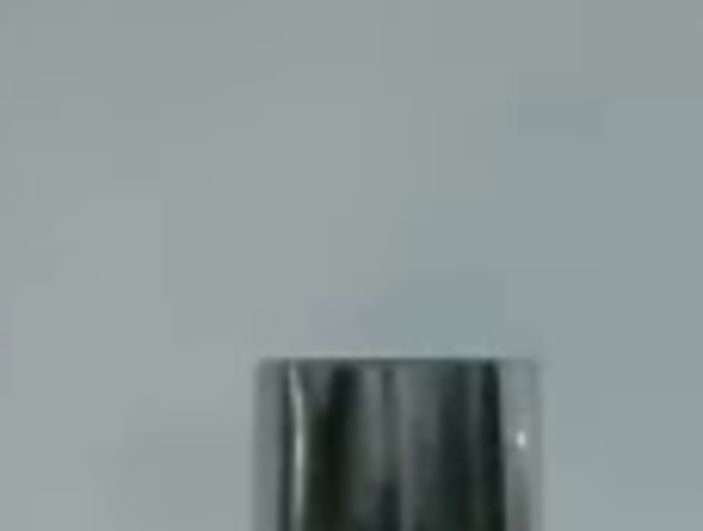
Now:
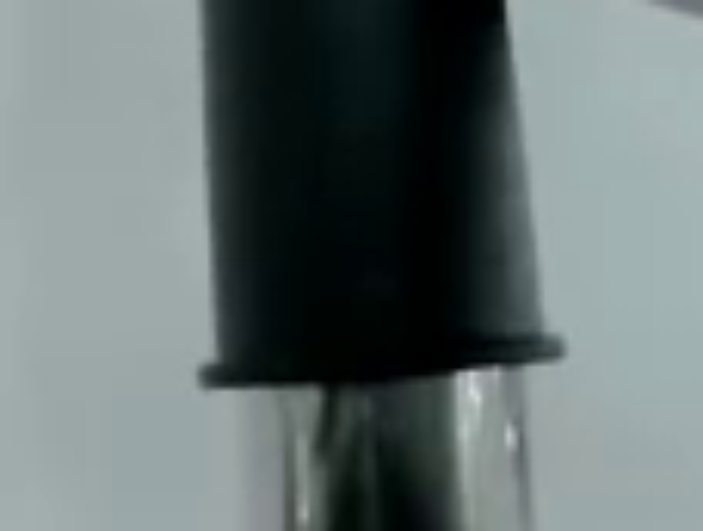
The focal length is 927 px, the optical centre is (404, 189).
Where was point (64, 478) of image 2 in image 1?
[625, 433]
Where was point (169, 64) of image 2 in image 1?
out of view
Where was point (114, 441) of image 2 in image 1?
[684, 405]
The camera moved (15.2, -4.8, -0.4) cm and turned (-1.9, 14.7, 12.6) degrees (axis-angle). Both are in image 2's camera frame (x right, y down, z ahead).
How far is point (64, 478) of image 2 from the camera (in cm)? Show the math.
Match in image 1: (625, 433)
Lens distortion: too large to triangulate
Estimated depth ≈ 36.4 cm
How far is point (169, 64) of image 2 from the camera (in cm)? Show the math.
Match in image 1: out of view, so can't triangulate
Estimated depth ≈ 35.8 cm
